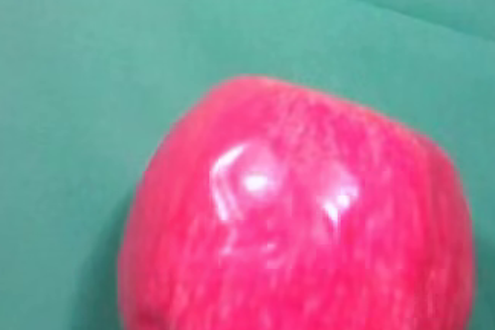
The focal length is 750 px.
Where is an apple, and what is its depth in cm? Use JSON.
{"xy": [295, 262], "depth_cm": 13.2}
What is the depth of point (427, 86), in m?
0.216
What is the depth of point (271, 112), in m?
0.146
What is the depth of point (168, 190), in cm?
14.7
